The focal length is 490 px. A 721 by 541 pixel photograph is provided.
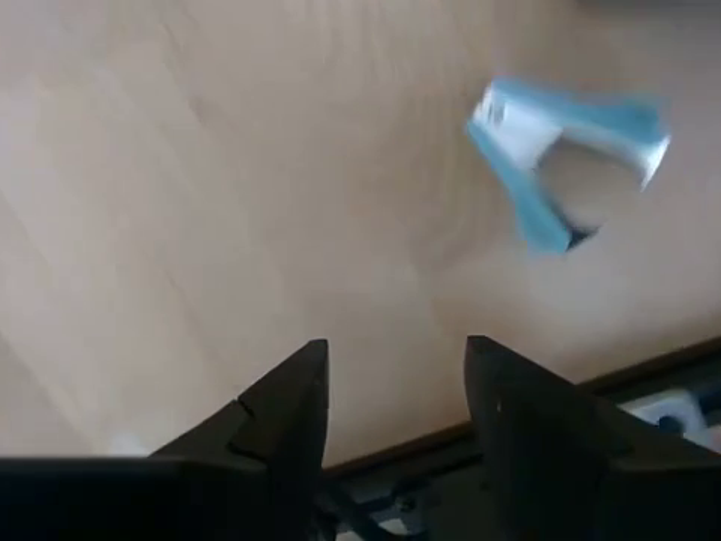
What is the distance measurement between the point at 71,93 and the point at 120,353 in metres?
0.110

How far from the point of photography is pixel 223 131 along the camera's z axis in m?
0.178

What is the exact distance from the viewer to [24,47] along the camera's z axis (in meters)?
0.177

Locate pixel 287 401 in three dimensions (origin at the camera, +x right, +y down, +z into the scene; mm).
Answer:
(-11, 20, 73)

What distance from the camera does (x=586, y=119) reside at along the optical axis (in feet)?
0.477

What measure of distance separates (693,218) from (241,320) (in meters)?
0.171

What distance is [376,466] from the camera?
0.209 meters

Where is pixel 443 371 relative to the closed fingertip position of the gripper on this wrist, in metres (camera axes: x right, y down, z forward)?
(0.026, 0.022, 0.089)

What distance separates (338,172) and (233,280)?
6.2cm

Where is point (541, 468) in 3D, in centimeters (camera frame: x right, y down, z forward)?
(2.7, 3.0, 7.3)

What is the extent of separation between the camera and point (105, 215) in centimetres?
19.4

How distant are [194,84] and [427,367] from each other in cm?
13.9

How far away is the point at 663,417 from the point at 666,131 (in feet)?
0.318

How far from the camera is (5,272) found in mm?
209

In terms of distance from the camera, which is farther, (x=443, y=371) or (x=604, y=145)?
(x=443, y=371)

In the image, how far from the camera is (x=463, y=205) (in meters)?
0.176

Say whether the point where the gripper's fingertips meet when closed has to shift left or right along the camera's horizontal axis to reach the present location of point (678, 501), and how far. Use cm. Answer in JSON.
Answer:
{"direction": "right", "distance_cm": 2.3}

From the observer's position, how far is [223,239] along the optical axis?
191 millimetres

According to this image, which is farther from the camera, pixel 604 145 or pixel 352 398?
pixel 352 398

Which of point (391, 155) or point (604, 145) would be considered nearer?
point (604, 145)

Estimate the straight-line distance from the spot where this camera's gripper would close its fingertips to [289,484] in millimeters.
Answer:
46

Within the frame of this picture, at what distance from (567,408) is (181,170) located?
0.161 meters

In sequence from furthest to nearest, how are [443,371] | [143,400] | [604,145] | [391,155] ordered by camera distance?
[143,400] > [443,371] > [391,155] > [604,145]

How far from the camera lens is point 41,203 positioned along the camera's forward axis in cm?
19.6

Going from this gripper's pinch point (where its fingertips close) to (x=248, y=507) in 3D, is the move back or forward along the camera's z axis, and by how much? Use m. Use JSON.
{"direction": "back", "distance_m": 0.058}

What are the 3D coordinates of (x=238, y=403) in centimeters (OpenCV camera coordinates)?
(-1.9, 2.0, 7.3)

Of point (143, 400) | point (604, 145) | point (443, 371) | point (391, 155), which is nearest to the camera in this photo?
point (604, 145)
